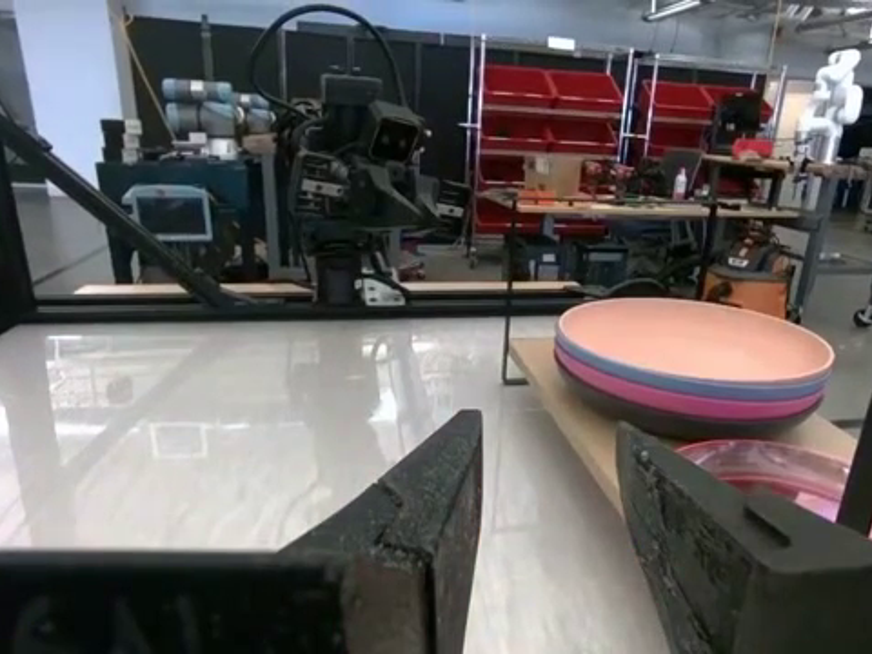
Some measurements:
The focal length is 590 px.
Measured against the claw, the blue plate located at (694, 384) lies right.
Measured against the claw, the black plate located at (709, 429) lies right.
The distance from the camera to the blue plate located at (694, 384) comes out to 0.355m.
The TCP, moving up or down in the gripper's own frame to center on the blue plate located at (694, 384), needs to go 0.099m down.
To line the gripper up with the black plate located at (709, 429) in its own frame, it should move 0.130m to the right and 0.132m down.
